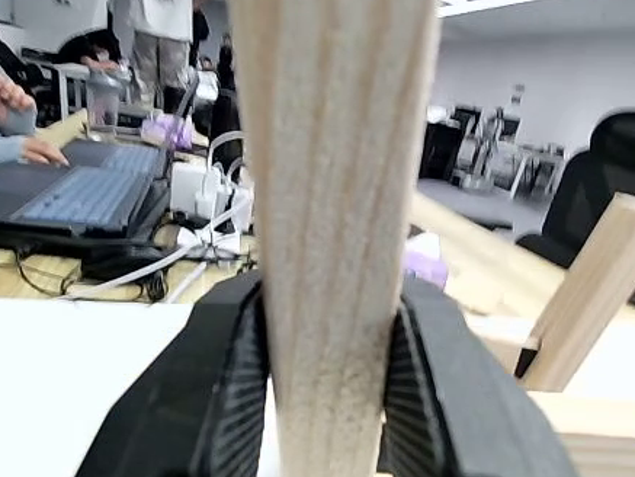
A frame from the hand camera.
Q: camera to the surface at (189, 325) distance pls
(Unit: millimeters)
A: Approx. 73 mm
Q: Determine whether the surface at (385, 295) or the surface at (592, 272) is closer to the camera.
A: The surface at (385, 295)
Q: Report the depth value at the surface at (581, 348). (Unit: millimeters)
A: Approx. 256 mm
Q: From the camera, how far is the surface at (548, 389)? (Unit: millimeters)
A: Approx. 260 mm
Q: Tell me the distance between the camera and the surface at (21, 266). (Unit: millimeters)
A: Approx. 539 mm
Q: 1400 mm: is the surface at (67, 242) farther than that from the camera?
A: Nope
